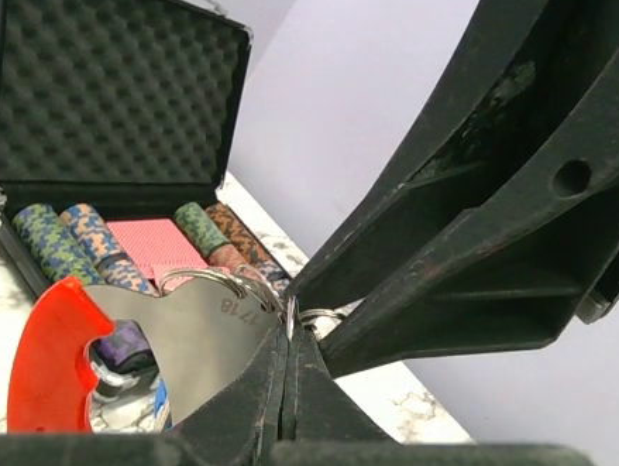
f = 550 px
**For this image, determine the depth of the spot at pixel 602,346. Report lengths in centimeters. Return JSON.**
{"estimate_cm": 65.2}

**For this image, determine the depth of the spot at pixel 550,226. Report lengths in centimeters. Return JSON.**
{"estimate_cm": 15.3}

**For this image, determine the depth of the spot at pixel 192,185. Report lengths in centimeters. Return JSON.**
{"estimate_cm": 69.6}

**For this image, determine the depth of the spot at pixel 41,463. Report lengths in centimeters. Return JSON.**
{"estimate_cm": 3.2}

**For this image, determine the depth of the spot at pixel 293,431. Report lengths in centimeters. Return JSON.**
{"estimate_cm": 8.0}

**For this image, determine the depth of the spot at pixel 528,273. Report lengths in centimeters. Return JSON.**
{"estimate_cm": 15.7}

